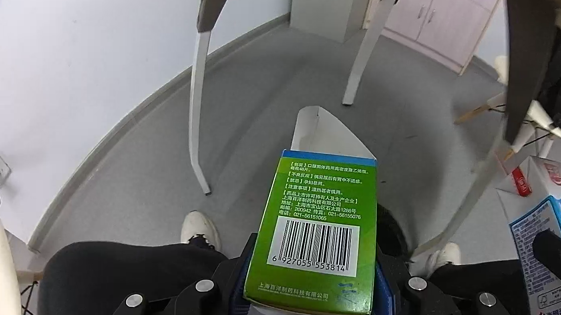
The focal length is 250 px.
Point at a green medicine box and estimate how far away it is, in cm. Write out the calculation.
Pixel: (318, 222)
Edge pixels: (258, 230), (375, 237)
Size in the image = √((375 - 258)² + (237 - 230)²) = 117 px
True size ≈ 4.5 cm
Depth = focal length × true size / size in the image = 250 × 4.5 / 117 = 9.6 cm
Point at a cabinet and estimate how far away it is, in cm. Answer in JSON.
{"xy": [440, 13], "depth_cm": 114.5}
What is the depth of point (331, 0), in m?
1.133
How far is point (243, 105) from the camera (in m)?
0.946
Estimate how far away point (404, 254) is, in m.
0.433
